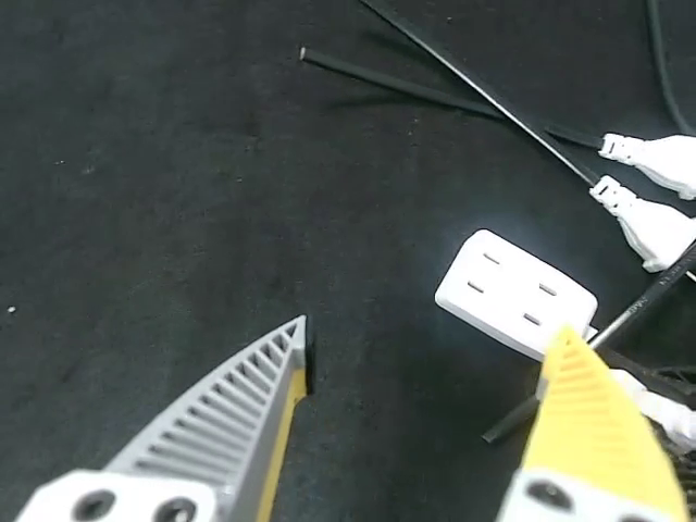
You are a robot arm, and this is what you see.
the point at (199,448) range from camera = 3 in.
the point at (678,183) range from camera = 7 in.
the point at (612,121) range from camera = 8 in.
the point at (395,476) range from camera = 7 in.
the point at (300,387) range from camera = 5 in.
